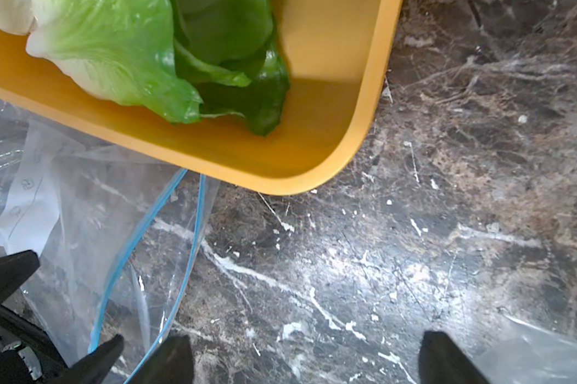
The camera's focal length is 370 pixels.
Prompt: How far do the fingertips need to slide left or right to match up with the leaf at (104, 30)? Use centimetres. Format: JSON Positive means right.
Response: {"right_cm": -9.9}

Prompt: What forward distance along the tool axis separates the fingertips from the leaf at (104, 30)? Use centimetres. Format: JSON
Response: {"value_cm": 12.0}

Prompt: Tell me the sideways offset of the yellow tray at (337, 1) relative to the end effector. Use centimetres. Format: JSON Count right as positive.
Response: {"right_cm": 1.8}

